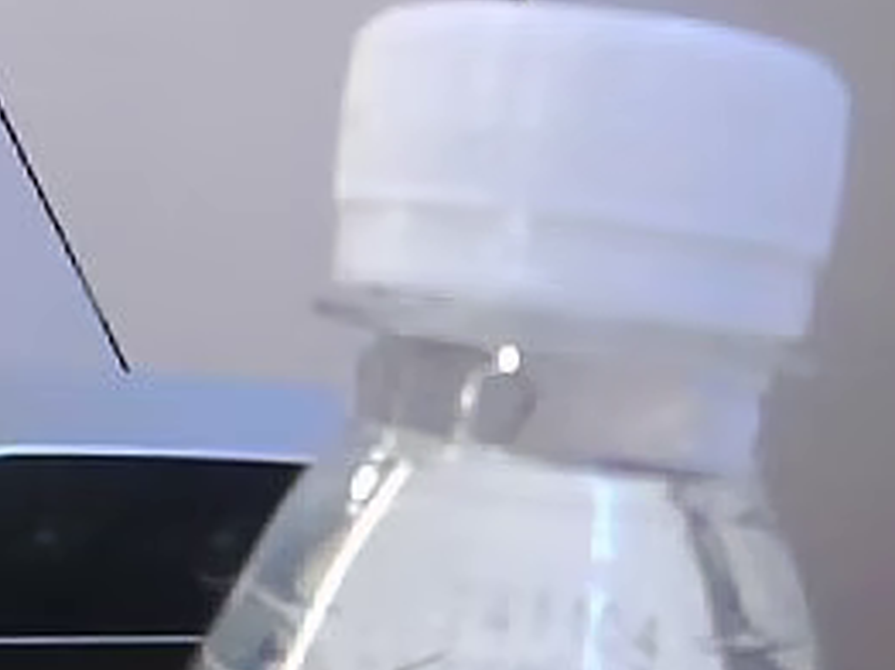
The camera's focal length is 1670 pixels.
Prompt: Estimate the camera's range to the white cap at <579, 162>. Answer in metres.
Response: Depth: 0.094 metres.

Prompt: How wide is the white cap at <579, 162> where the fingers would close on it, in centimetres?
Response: Looks like 1.7 centimetres.

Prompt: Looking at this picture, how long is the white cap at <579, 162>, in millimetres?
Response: About 30 millimetres.

